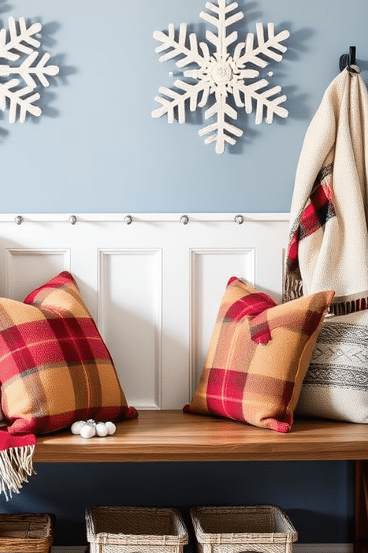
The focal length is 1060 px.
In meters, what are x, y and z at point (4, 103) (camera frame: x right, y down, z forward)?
(-0.51, -0.49, 2.99)

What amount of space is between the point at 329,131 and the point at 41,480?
1283mm

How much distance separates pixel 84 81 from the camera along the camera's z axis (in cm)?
301

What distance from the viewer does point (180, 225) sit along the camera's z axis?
303 cm

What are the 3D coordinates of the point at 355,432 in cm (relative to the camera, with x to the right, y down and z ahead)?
(44, 41, 278)

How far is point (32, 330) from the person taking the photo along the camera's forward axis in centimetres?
273

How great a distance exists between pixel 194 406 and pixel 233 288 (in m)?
0.35

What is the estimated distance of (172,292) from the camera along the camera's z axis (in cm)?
304

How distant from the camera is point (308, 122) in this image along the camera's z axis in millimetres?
3077

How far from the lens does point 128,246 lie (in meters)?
3.02

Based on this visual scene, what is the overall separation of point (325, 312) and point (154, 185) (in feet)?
2.03

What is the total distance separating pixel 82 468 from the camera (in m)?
3.06

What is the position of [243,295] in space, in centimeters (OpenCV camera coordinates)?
(16, 5, 296)

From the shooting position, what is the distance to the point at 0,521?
115 inches

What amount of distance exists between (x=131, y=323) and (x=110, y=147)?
1.67ft

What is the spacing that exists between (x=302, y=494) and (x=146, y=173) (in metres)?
1.04

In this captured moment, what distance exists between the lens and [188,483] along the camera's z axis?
309 cm

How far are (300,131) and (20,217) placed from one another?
0.84 metres
